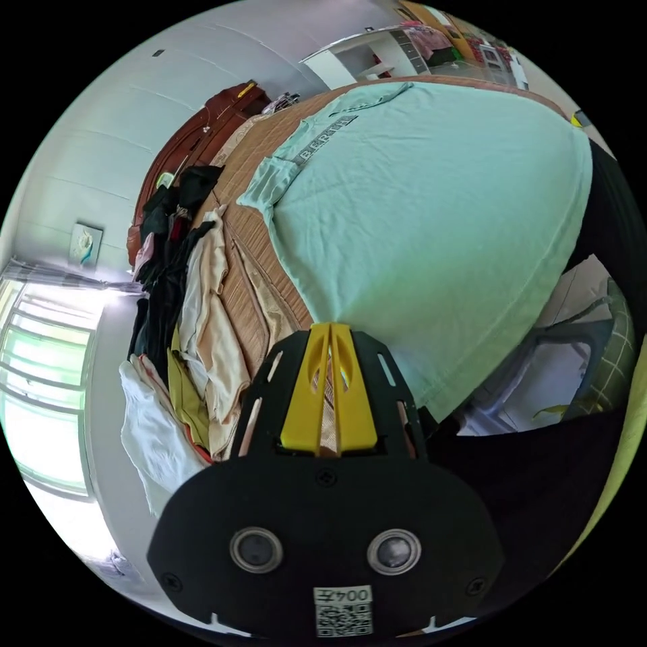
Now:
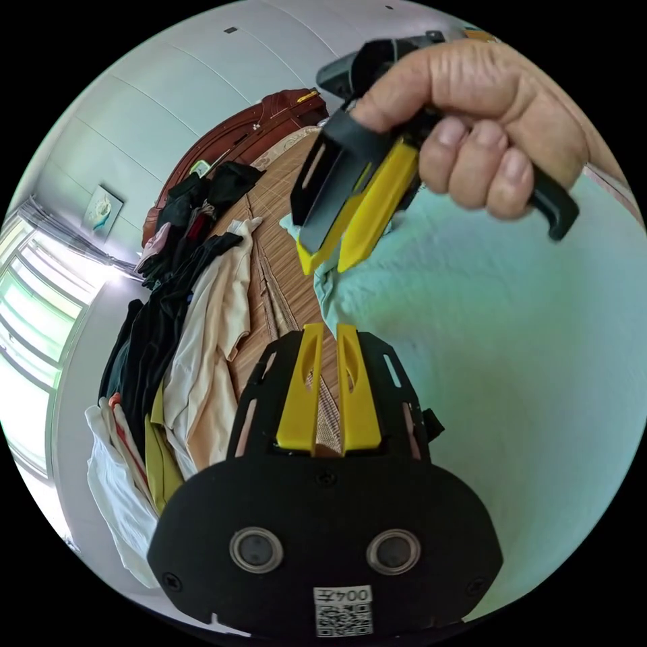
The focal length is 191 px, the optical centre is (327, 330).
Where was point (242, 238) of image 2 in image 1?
[215, 222]
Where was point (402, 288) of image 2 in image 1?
[294, 211]
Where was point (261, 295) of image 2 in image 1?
[232, 249]
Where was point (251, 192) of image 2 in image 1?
[215, 188]
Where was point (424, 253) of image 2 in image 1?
[306, 190]
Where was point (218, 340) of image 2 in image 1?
[210, 285]
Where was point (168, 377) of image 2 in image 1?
[180, 319]
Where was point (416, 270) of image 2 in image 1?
[301, 200]
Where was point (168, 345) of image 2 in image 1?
[178, 300]
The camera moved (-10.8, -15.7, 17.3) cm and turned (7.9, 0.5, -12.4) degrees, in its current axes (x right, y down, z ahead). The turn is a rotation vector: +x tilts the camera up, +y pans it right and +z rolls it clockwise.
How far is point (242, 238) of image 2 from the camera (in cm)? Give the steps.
In image 1: (215, 222)
Lens distortion: too large to triangulate
Estimated depth: about 48.3 cm
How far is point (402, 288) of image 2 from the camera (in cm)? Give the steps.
In image 1: (294, 211)
Lens distortion: too large to triangulate
Estimated depth: about 20.6 cm
